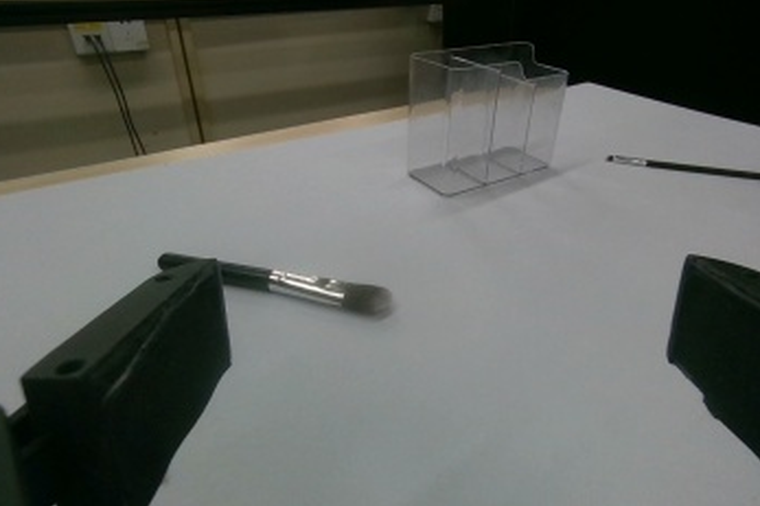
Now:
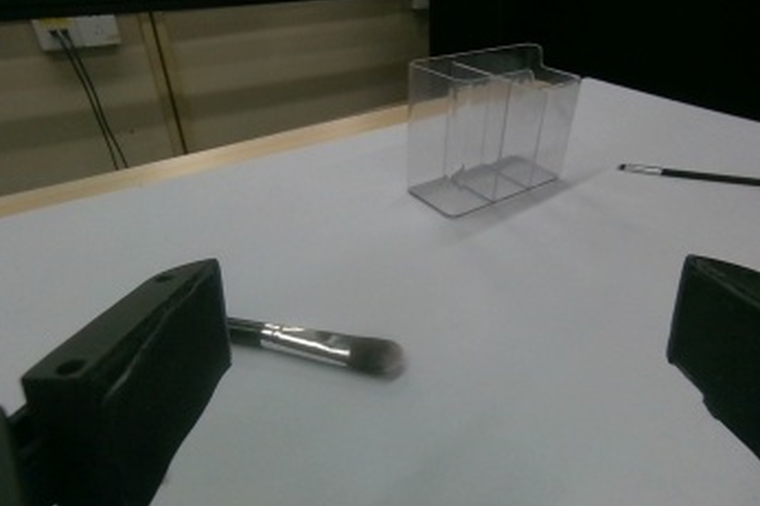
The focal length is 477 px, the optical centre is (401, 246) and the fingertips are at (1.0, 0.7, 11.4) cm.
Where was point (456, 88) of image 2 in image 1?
[452, 78]
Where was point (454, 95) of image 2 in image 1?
[450, 84]
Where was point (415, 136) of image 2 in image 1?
[414, 123]
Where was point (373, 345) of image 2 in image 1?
[365, 289]
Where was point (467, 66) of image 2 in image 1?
[464, 60]
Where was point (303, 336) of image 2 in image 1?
[305, 281]
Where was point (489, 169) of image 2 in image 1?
[484, 158]
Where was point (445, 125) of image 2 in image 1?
[442, 114]
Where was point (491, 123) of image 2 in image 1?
[483, 111]
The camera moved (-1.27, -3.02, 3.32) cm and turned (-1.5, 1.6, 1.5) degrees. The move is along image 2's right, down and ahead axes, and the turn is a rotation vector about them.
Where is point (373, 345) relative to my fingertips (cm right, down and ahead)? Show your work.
Same point in image 1: (365, 289)
Lens distortion: small
With the camera's turn undone = (365, 289) rotated by (1.5, -1.6, -1.5) degrees = (353, 278)
Disparity in y = 278 − 345 = -67 px
Pixels from centre = 278 − 246 = 32 px
Depth = (focal length × move down − pixels from centre × move ahead) ÷ disparity = (477 × (-3.02) − 32 × 3.32) ÷ (-67) = (-1440.54 − 106.24) ÷ (-67) = -1546.78 ÷ (-67) = 23.1 cm
Right of the camera = (x − centre x) × depth ÷ focal length = (373 − 401) × 23.1 ÷ 477 = -1.4 cm
Down from the camera = (y − centre y) × depth ÷ focal length = (345 − 246) × 23.1 ÷ 477 = 4.8 cm
From the fingertips = (right, down, depth) − fingertips = (-1.4, 4.8, 23.1) − (1.0, 0.7, 11.4) = (-2.4, 4.1, 11.7) cm
If I closed now, would that point be between the fingertips? no
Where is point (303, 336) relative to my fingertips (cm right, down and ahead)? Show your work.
Same point in image 1: (305, 281)
Lens distortion: small
With the camera's turn undone = (305, 281) rotated by (1.5, -1.6, -1.5) degrees = (292, 271)
Disparity in y = 271 − 336 = -65 px
Pixels from centre = 271 − 246 = 25 px
Depth = (focal length × move down − pixels from centre × move ahead) ÷ disparity = (477 × (-3.02) − 25 × 3.32) ÷ (-65) = (-1440.54 − 83) ÷ (-65) = -1523.54 ÷ (-65) = 23.4 cm
Right of the camera = (x − centre x) × depth ÷ focal length = (303 − 401) × 23.4 ÷ 477 = -4.8 cm
Down from the camera = (y − centre y) × depth ÷ focal length = (336 − 246) × 23.4 ÷ 477 = 4.4 cm
From the fingertips = (right, down, depth) − fingertips = (-4.8, 4.4, 23.4) − (1.0, 0.7, 11.4) = (-5.8, 3.7, 12.0) cm
If I closed now, would that point be between the fingertips? no
